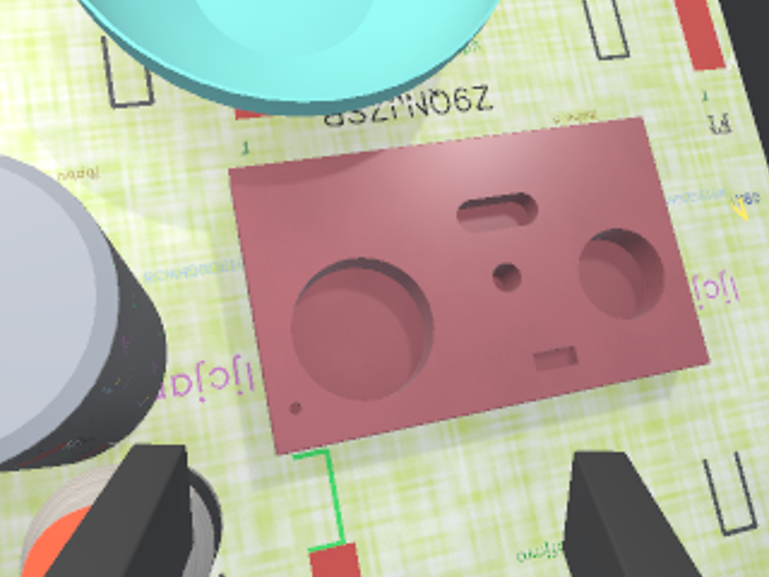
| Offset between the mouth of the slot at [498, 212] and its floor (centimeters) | 1.2 |
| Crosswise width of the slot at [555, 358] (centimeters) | 0.7 |
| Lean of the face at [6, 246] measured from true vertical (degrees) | 90 |
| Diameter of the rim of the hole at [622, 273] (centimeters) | 3.6 |
